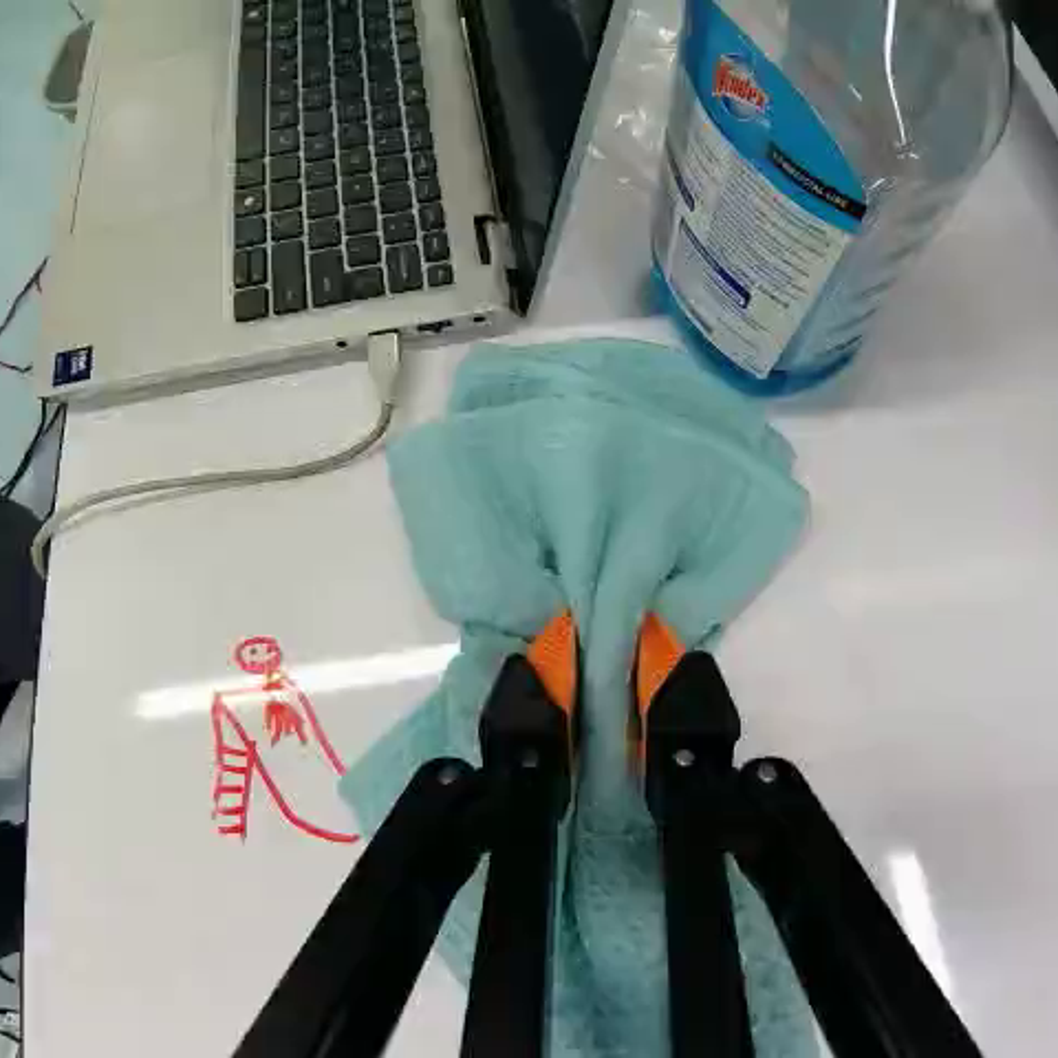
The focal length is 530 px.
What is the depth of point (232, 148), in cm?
27.0
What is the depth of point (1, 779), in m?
0.84
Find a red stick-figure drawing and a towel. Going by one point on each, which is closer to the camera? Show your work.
Red stick-figure drawing: at (287, 715), depth ≈ 20.6 cm
Towel: at (596, 479), depth ≈ 18.1 cm
Compare the depths: 18.1 < 20.6
Answer: towel
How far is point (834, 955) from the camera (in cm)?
9.1
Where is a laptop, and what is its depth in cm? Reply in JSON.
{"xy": [311, 177], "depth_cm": 26.2}
